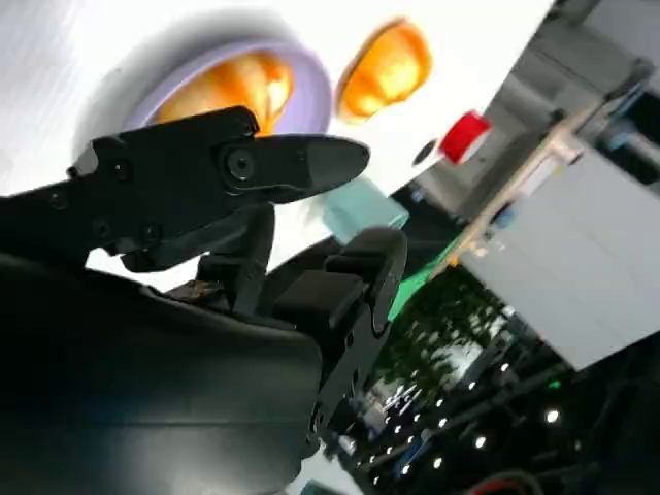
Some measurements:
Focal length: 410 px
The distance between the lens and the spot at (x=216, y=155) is 0.08 metres.
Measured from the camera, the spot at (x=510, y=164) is 2.19 metres away.
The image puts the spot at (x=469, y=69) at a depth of 0.59 metres.
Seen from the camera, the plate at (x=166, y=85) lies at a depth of 0.22 metres.
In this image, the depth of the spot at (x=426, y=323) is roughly 4.26 metres.
